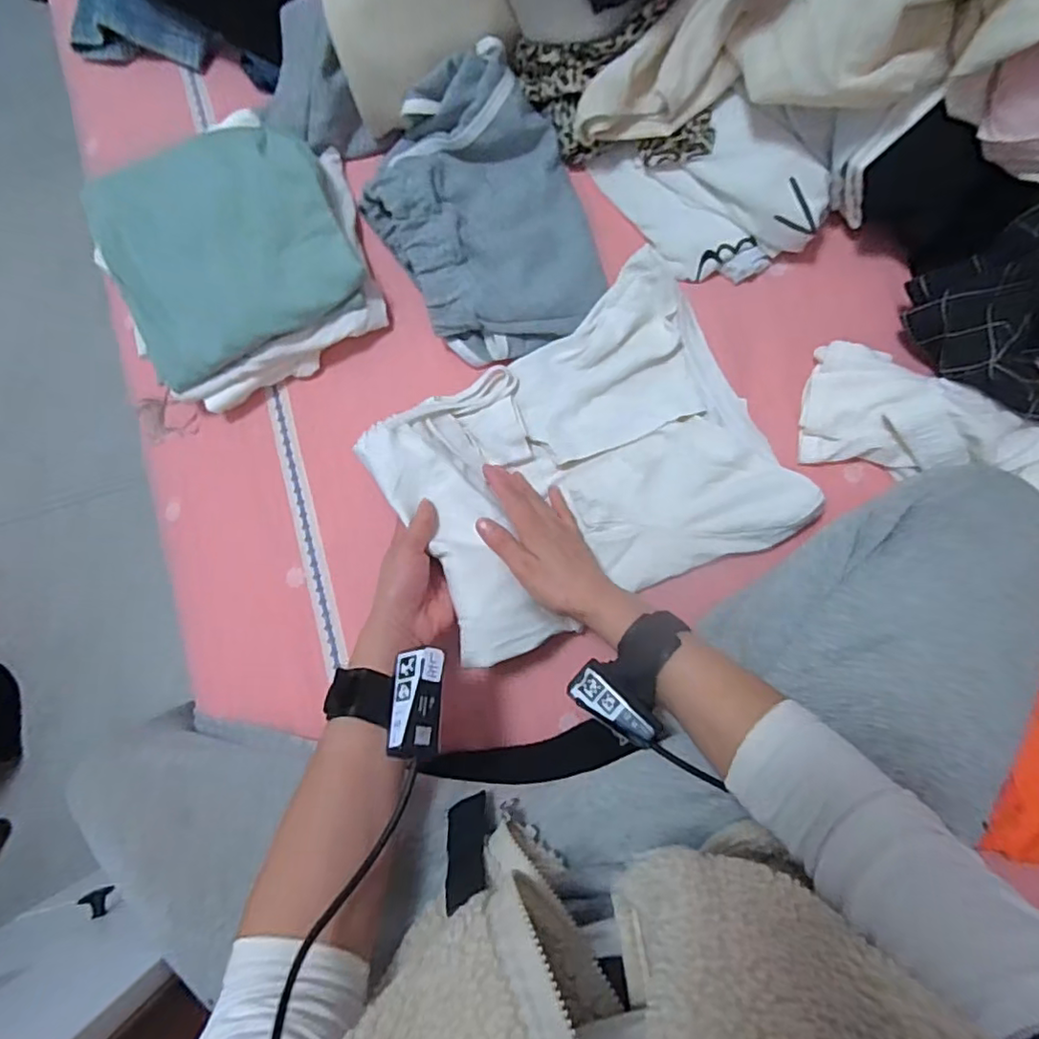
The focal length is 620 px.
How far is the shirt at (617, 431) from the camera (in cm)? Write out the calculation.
Opposite edges: (460, 649), (771, 445)
Physical size ≈ 32.2 cm
Apparent size = sqrt((771 - 460)^2 + (649 - 445)^2) = 372 px
Distance from the camera = focal length * physical size / apparent size = 620 * 32.2 / 372 = 53.7 cm
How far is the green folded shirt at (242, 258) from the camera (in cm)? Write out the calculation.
Opposite edges: (119, 290), (332, 190)
Physical size ≈ 21.2 cm
Apparent size = sqrt((332 - 119)^2 + (290 - 190)^2) = 235 px
Distance from the camera = focal length * physical size / apparent size = 620 * 21.2 / 235 = 55.9 cm
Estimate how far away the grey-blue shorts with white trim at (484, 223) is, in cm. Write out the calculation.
Opposite edges: (417, 86), (568, 335)
Physical size ≈ 26.9 cm
Apparent size = sqrt((568 - 417)^2 + (335 - 86)^2) = 291 px
Distance from the camera = focal length * physical size / apparent size = 620 * 26.9 / 291 = 57.3 cm
